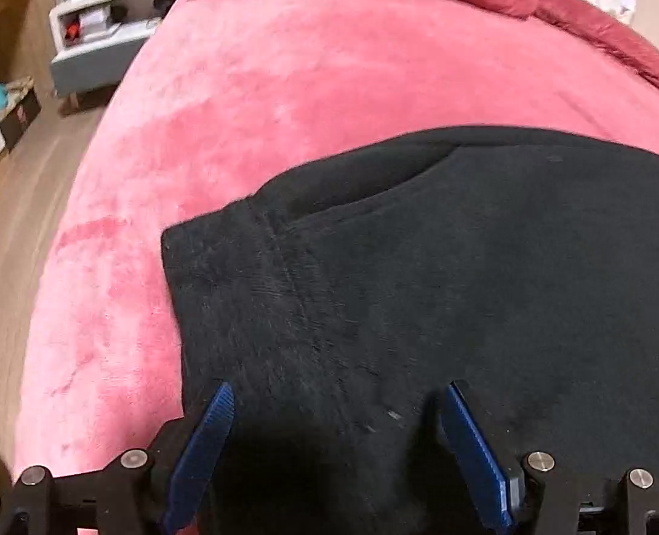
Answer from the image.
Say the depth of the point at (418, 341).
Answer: Roughly 5.5 in.
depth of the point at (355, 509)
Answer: Roughly 4.1 in.
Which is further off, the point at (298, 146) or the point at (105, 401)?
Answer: The point at (298, 146).
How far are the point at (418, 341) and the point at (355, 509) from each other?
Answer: Roughly 2.6 in.
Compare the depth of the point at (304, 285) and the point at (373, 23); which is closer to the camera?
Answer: The point at (304, 285).
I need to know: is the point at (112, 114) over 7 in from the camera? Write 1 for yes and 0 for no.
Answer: 1
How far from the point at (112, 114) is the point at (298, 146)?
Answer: Roughly 7.7 in.
